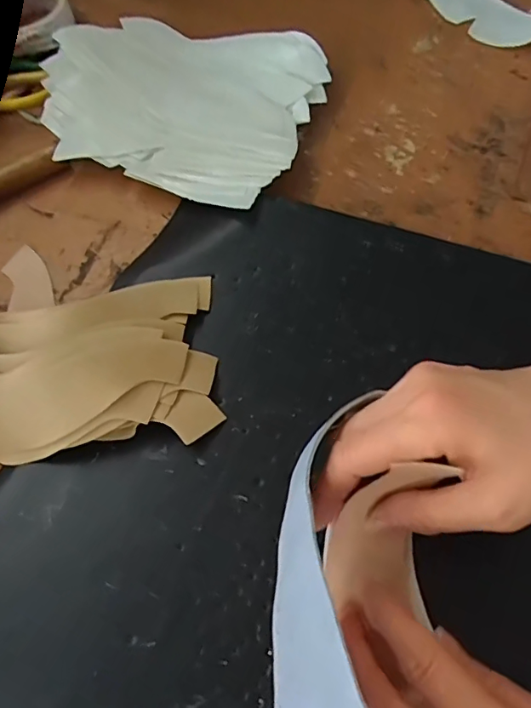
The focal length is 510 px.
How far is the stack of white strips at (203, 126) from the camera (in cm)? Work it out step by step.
Endpoints: (43, 67), (326, 94)
True span ≈ 25.0 cm
Apparent span = sqrt((326 - 43)^2 + (94 - 67)^2) = 284 px
Distance = focal length * true span / apparent span = 510 * 25.0 / 284 = 44.9 cm
